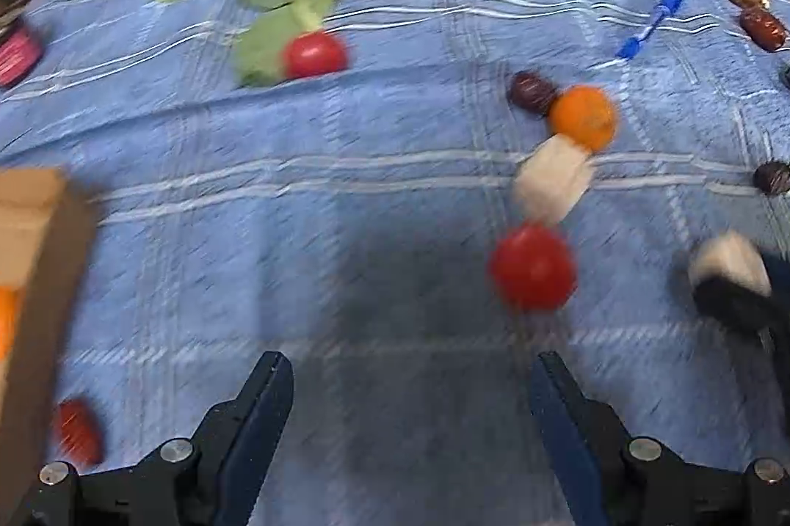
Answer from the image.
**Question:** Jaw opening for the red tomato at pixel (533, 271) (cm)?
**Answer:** 2.8cm

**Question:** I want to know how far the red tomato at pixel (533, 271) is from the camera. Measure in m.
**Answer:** 0.149m

